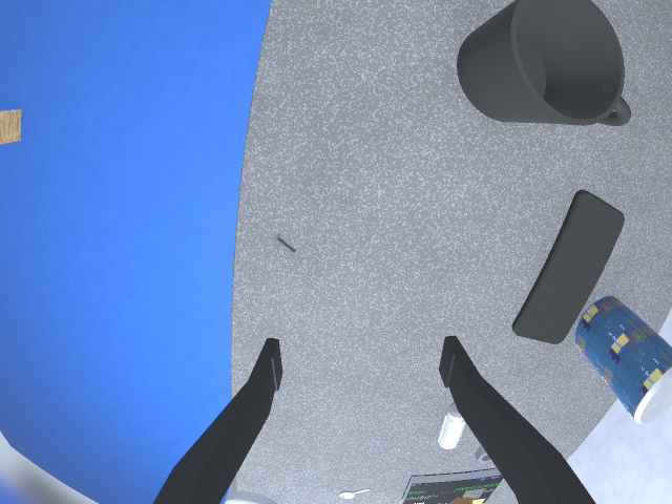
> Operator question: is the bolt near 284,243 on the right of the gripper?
no
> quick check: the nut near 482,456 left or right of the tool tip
right
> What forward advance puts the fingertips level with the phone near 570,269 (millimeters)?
96 mm
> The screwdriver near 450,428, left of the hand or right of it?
right
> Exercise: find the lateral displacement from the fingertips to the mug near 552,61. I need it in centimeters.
14.0 cm right
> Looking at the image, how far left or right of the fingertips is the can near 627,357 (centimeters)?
22.6 cm right
